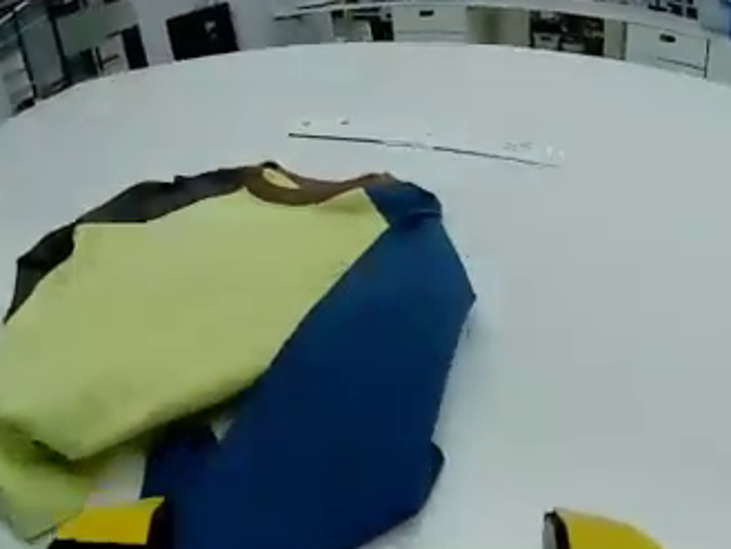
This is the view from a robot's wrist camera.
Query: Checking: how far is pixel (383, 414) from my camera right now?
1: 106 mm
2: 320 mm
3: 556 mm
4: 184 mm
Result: 4
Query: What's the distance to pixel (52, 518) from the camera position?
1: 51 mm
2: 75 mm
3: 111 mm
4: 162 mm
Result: 4
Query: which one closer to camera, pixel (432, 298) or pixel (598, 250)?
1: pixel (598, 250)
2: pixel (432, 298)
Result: 2
